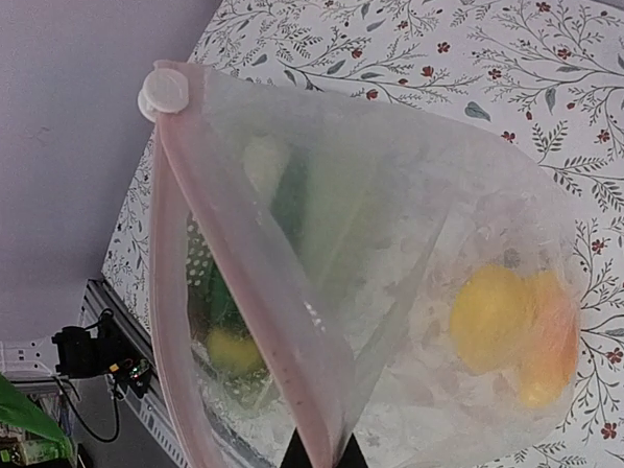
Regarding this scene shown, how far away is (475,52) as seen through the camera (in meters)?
0.35

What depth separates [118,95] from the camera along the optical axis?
610 millimetres

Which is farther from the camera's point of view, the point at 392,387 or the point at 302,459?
the point at 392,387

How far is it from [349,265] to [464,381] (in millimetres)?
141

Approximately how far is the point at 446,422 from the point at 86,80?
763mm

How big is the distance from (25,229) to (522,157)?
2.682 ft

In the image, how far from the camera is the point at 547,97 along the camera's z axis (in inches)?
11.82

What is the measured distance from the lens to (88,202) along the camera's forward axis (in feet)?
2.12

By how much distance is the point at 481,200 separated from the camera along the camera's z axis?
27.3 cm

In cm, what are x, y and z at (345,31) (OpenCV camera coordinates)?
(4.7, -28.4, 44.6)

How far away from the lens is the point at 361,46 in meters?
0.43

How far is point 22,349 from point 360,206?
0.54m

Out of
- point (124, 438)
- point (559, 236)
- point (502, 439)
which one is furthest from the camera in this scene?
point (124, 438)

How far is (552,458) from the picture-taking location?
242 millimetres

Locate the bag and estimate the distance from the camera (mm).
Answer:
(380, 193), 305 mm

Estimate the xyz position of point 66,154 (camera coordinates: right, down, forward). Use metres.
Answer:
(-0.480, -0.155, 0.570)

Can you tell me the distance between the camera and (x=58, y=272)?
640 mm

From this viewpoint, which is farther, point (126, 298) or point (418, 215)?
point (126, 298)
